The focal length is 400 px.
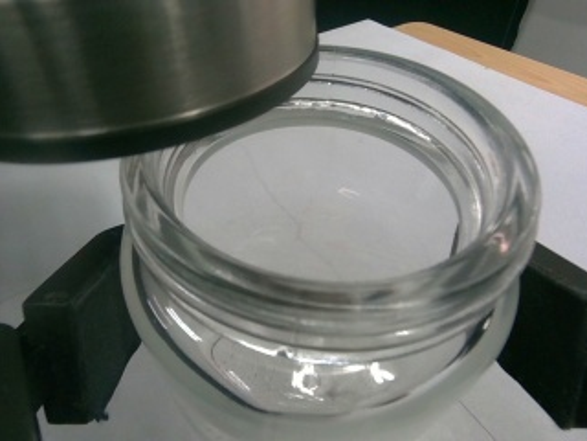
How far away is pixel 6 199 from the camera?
31.5 cm

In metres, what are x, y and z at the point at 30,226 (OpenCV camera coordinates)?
(-0.201, 0.005, 0.291)

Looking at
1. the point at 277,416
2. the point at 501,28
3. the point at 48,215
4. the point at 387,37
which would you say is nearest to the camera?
the point at 277,416

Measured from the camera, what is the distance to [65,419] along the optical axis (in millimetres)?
68

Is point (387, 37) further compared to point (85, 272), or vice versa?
point (387, 37)

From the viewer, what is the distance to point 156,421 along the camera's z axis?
0.621 feet

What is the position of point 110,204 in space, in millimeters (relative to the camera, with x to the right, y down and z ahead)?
(-144, -12, 306)

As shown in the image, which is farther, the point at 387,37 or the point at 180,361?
the point at 387,37

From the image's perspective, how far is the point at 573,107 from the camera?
382mm

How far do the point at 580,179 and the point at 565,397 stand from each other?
29.1cm

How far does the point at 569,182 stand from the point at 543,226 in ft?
0.191

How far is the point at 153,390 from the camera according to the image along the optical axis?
7.90 inches

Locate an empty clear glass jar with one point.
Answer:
(340, 276)

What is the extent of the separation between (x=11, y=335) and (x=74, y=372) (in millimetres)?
12

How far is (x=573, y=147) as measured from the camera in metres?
0.337

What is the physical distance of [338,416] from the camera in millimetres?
65

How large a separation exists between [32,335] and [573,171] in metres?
0.362

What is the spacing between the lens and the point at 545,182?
30.6 cm

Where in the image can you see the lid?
(109,63)
